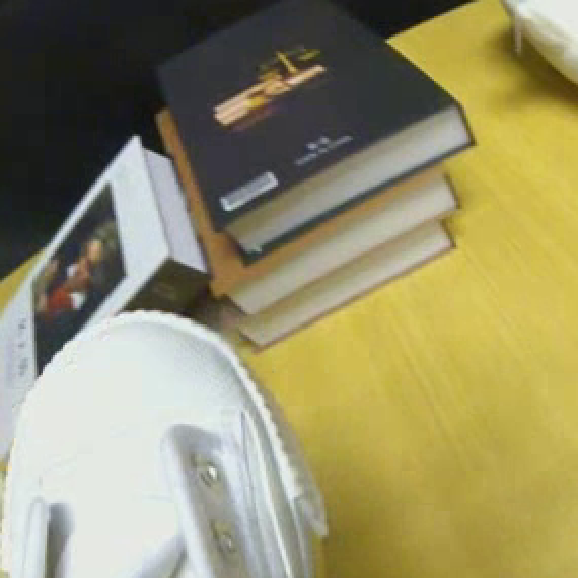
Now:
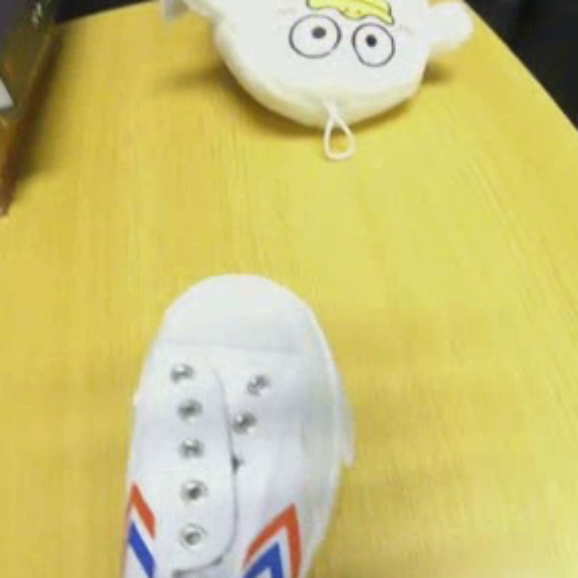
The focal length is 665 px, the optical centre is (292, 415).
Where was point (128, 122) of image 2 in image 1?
[499, 145]
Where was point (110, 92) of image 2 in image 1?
hidden
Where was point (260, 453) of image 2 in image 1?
out of view
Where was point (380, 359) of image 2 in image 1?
out of view
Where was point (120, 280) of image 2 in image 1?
out of view
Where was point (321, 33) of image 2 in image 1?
out of view
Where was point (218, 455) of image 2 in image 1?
out of view
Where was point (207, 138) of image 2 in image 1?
out of view
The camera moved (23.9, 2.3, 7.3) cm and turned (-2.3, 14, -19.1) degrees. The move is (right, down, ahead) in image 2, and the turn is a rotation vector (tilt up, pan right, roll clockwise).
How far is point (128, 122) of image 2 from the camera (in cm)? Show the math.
Match in image 1: (499, 145)
Lens distortion: too large to triangulate
Depth by eye ≈ 43.0 cm
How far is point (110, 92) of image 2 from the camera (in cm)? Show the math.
Match in image 1: hidden, so can't triangulate
Depth by eye ≈ 45.6 cm
